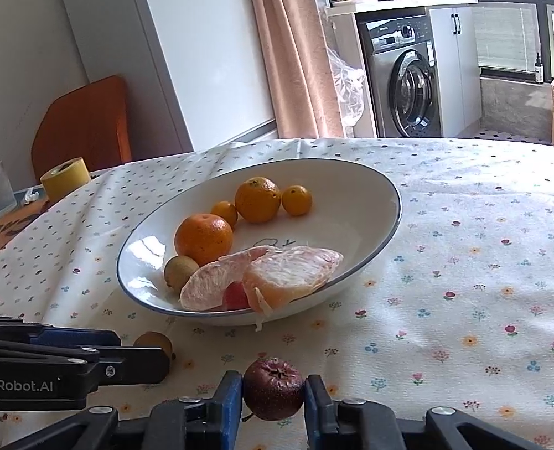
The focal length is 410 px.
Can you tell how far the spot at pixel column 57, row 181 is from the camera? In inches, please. 23.1 inches
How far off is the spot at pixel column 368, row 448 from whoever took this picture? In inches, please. 2.7 inches
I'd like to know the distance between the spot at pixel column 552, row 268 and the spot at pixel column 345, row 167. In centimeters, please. 18.2 centimeters
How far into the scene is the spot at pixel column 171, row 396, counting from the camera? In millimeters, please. 211 millimeters
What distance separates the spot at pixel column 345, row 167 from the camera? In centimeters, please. 34.1 centimeters
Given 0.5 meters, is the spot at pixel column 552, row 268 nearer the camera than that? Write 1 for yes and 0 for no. 1
